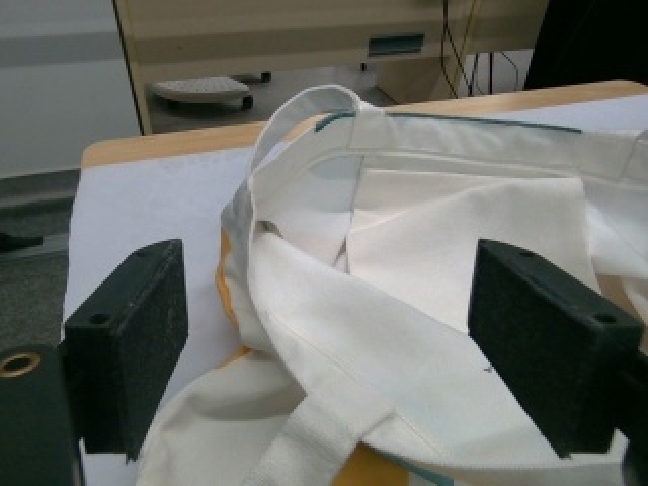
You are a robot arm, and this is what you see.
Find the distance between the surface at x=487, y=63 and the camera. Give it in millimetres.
1807mm.

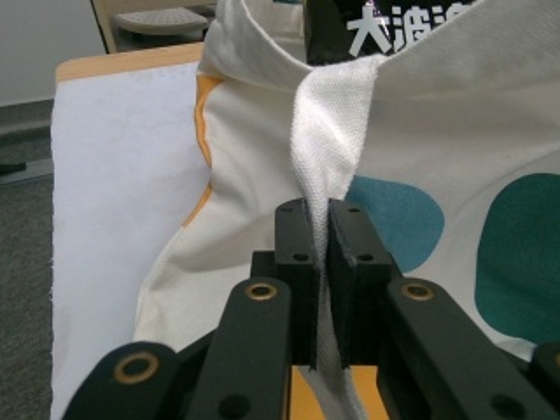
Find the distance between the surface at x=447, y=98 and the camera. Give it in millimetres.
142mm.

